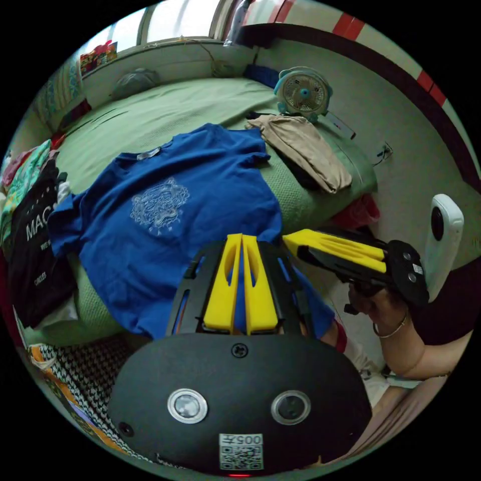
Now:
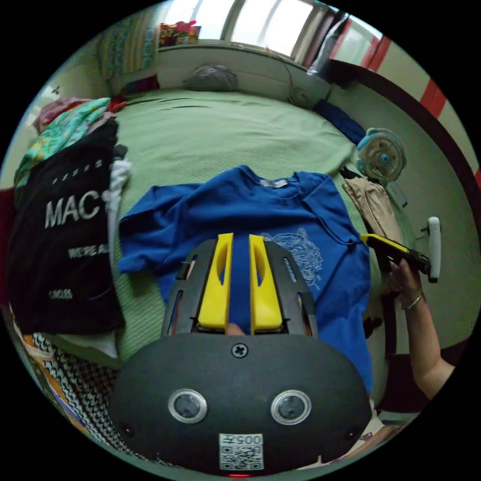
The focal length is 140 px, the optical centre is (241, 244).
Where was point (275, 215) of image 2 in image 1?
[156, 171]
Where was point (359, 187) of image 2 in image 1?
[262, 122]
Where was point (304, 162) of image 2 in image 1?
[204, 122]
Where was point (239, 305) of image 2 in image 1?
[133, 244]
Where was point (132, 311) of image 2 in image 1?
[78, 277]
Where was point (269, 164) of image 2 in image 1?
[165, 136]
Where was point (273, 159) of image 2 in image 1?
[170, 131]
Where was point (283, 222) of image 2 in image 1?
[166, 174]
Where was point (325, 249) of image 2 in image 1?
[212, 181]
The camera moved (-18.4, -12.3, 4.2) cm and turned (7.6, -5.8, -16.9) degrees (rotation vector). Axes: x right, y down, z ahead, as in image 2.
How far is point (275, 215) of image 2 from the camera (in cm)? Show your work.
Match in image 1: (156, 171)
Lens distortion: too large to triangulate
Depth ≈ 26.5 cm
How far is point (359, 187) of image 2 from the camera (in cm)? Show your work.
Match in image 1: (262, 122)
Lens distortion: too large to triangulate
Depth ≈ 35.9 cm
